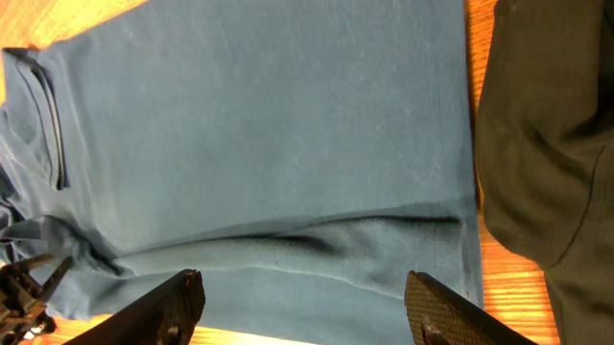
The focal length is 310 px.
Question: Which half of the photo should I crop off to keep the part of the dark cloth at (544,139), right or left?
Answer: Left

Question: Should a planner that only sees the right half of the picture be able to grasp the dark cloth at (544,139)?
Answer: Yes

